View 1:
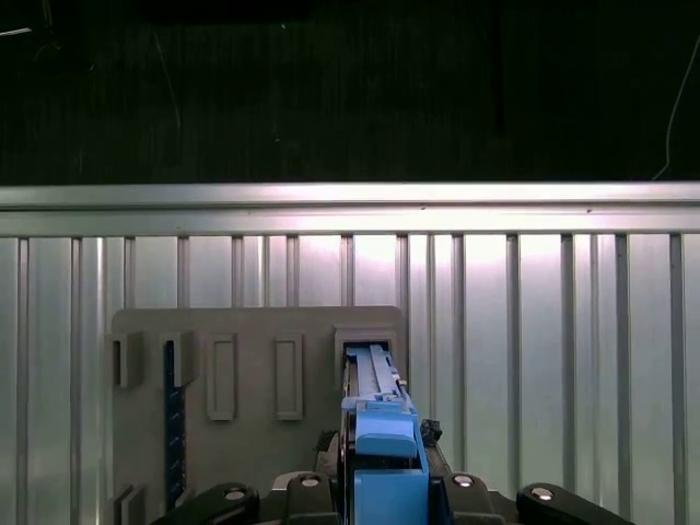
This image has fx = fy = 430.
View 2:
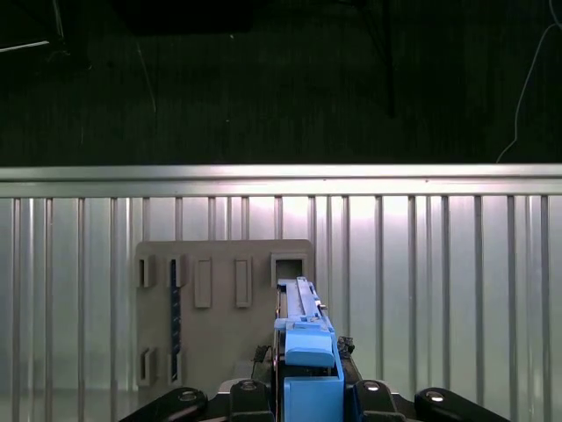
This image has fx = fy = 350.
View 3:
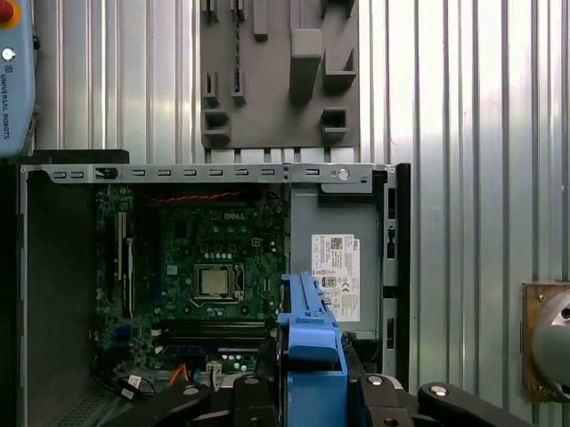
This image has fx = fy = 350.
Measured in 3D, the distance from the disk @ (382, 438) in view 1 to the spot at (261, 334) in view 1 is 19 centimetres.
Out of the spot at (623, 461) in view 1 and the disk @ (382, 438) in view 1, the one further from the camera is the spot at (623, 461) in view 1.
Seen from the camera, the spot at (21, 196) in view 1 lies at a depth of 31 centimetres.
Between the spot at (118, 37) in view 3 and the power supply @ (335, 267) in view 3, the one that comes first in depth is the power supply @ (335, 267) in view 3.
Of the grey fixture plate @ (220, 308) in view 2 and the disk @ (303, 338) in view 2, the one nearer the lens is the disk.
